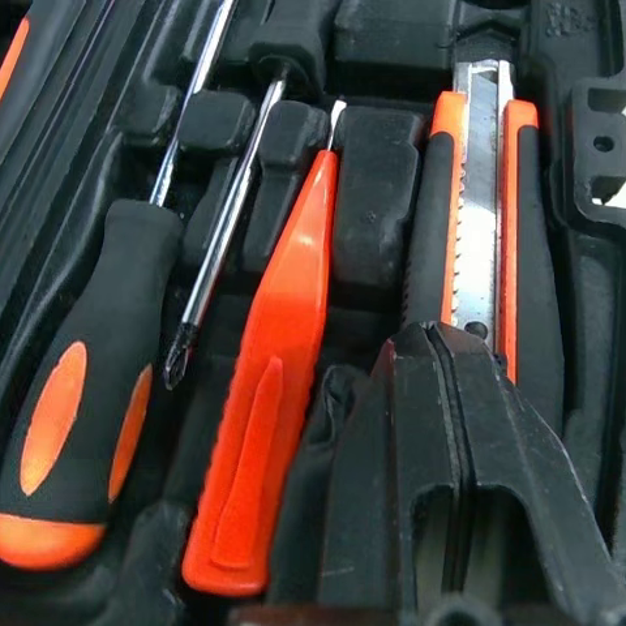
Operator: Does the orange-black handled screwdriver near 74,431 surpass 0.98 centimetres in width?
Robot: Yep.
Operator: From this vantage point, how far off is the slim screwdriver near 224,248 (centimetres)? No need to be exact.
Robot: Around 13 centimetres.
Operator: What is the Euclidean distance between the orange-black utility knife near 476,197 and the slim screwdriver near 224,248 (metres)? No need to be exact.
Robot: approx 0.06 metres
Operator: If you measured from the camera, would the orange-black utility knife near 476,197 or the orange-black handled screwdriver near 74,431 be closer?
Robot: The orange-black handled screwdriver is closer.
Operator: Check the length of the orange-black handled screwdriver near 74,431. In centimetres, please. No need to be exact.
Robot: It comes to about 11 centimetres.
